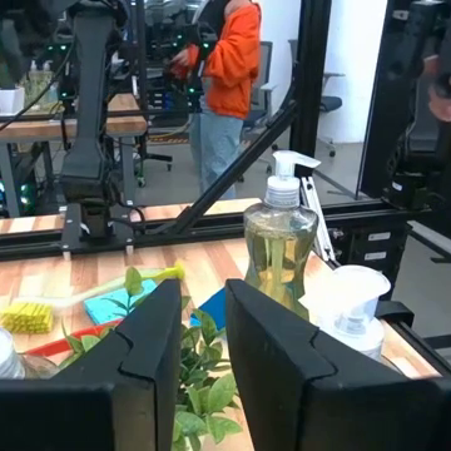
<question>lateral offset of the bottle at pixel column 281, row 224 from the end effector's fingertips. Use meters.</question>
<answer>0.08 m to the right.</answer>
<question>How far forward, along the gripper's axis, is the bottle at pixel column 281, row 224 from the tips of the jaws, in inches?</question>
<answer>9 in.</answer>
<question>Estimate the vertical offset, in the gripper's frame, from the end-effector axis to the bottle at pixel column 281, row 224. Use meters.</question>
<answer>0.06 m down.</answer>
